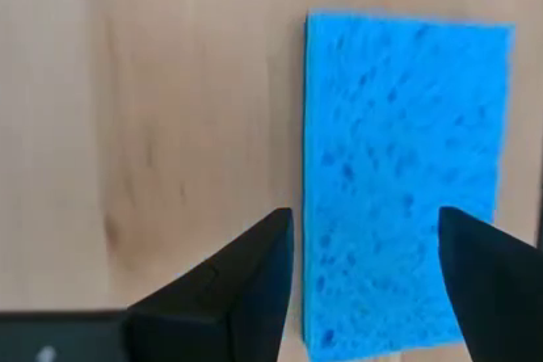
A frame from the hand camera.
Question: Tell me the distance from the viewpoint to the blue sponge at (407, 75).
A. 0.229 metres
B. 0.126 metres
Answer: B

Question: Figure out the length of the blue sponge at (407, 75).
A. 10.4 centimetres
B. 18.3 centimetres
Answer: A

